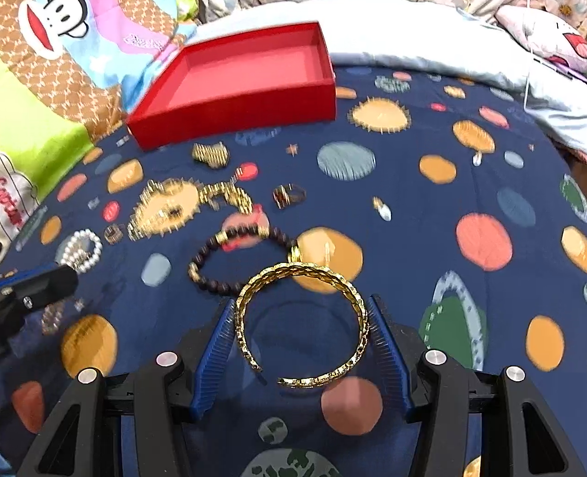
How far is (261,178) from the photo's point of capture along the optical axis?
0.237 m

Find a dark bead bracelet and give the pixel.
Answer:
(196,266)

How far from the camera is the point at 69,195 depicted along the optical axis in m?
0.273

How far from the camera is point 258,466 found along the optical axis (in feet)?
0.339

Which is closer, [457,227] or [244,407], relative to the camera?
[244,407]

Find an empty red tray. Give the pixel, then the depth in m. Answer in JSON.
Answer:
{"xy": [235, 117], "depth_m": 0.267}

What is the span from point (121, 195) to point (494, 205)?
342 mm

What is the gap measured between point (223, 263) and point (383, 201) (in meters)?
0.122

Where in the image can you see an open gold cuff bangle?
(299, 269)

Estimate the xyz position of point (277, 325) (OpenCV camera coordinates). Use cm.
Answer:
(-0.9, 4.8, 15.3)

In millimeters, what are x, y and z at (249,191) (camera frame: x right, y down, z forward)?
(-36, -38, 228)

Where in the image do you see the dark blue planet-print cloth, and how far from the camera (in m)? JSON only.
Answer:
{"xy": [415, 218], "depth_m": 0.189}

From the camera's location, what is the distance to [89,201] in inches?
10.02

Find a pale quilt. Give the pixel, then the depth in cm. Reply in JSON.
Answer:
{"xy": [438, 43], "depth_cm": 44.0}

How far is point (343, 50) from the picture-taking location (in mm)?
394

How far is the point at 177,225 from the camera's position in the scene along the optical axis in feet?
0.701

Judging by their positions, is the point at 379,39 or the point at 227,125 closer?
the point at 227,125

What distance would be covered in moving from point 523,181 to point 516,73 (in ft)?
1.091

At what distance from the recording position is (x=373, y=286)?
0.525 ft

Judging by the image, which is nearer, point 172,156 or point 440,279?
point 440,279

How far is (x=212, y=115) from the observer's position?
0.266 metres

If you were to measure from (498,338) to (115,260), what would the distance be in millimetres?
273
